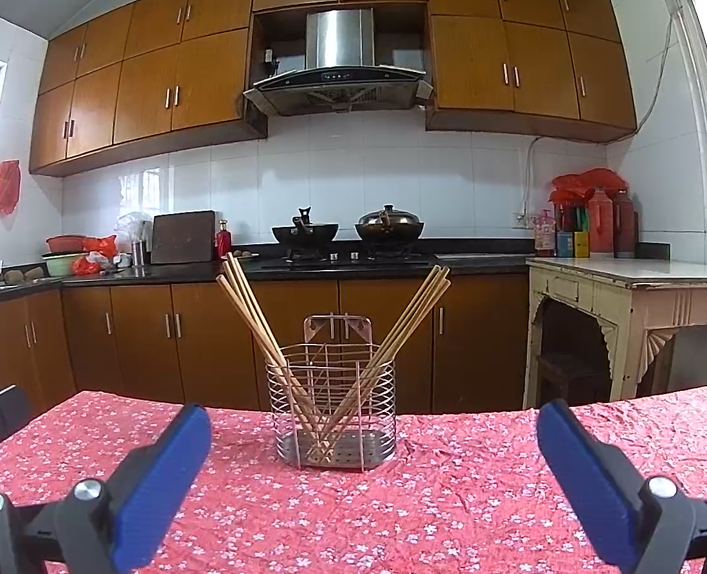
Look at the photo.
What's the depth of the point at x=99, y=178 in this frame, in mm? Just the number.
2234

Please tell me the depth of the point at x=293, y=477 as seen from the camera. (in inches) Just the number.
16.4

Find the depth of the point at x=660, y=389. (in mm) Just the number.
1479

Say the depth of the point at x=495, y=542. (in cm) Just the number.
28.6

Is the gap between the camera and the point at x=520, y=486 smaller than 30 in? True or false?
True.

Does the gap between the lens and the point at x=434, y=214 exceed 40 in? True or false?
True.

